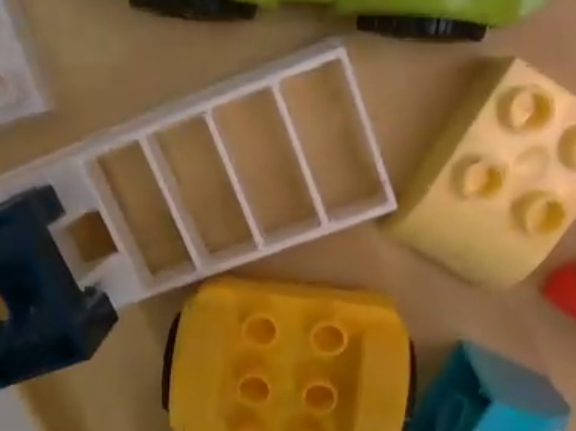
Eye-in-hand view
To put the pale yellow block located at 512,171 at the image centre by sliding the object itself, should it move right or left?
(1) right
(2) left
(2) left
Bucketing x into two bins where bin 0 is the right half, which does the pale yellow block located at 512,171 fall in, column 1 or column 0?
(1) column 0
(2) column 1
(1) column 0
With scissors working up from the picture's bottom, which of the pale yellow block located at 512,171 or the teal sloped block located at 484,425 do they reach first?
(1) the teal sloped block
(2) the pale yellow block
(1) the teal sloped block
